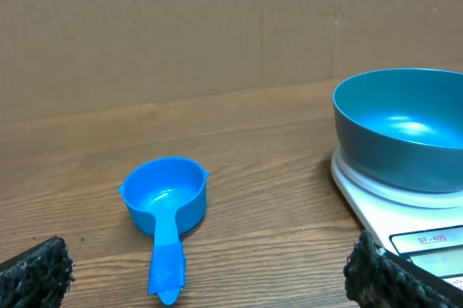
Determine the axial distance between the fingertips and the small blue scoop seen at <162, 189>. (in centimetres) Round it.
22 cm.
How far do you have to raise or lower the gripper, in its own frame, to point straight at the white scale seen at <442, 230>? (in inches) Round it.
4 in down.
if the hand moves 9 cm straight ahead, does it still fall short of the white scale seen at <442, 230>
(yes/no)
Yes.
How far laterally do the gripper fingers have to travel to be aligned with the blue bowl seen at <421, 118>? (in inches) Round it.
10 in to the right.
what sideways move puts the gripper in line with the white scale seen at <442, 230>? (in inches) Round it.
8 in to the right.
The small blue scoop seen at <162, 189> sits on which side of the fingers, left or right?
Left.
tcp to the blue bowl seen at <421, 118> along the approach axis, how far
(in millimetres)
257 mm.
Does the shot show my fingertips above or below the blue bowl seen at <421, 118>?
Below.
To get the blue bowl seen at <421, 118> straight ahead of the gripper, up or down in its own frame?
Down.
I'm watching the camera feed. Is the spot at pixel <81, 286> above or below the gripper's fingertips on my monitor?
Below.
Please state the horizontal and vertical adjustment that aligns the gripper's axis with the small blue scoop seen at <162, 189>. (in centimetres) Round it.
6 cm to the left, 12 cm down.
